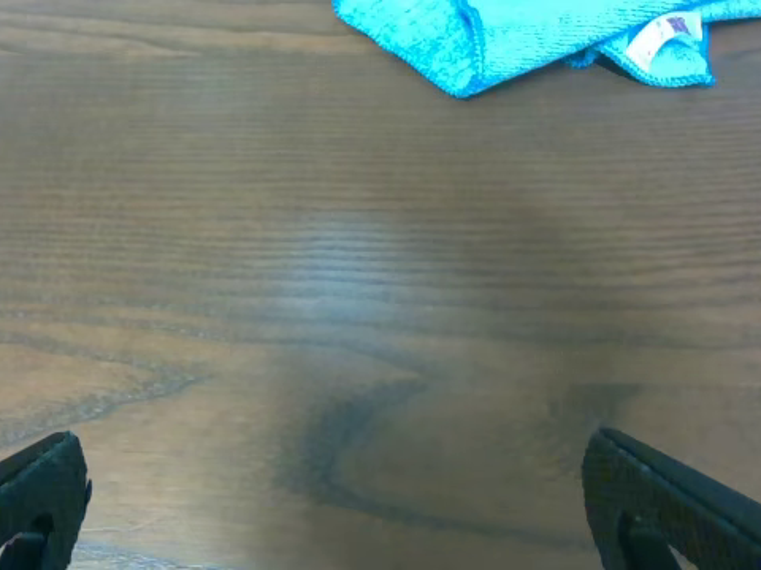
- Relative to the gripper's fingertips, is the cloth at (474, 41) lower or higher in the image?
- higher
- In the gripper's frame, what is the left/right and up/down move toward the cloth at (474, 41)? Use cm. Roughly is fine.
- right by 7 cm / up by 7 cm
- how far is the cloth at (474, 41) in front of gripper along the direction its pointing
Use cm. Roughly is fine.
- 21 cm
